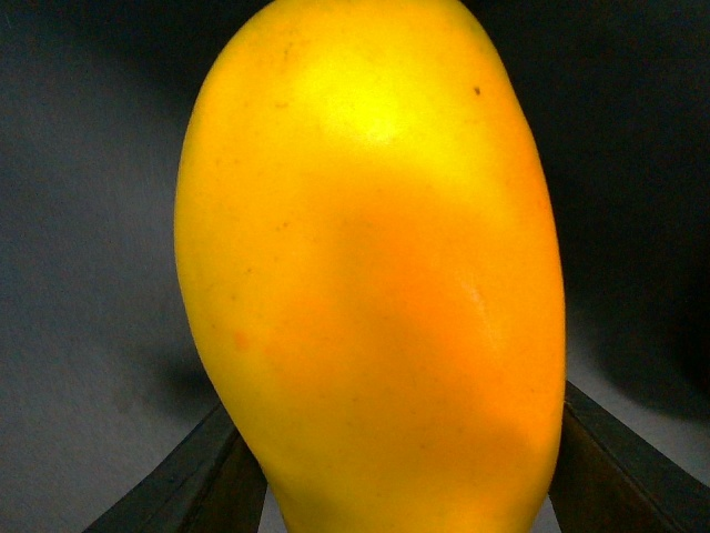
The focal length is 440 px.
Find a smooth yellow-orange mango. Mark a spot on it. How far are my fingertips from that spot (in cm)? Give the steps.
Where the fingertips would meet: pixel (390, 371), depth ≈ 10.0 cm
Smooth yellow-orange mango: pixel (373, 279), depth ≈ 5.9 cm
Forward = object depth - fingertip depth = 5.9 - 10.0 = -4.1 cm
Right of the fingertips ≈ -0.6 cm
Down from the fingertips ≈ -2.2 cm
Distance = sqrt(forward^2 + right^2 + down^2) = sqrt((-4.1)^2 + (-0.6)^2 + (-2.2)^2) = 4.7 cm
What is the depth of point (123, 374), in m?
0.124
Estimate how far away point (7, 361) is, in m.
0.120
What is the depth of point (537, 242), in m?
0.065
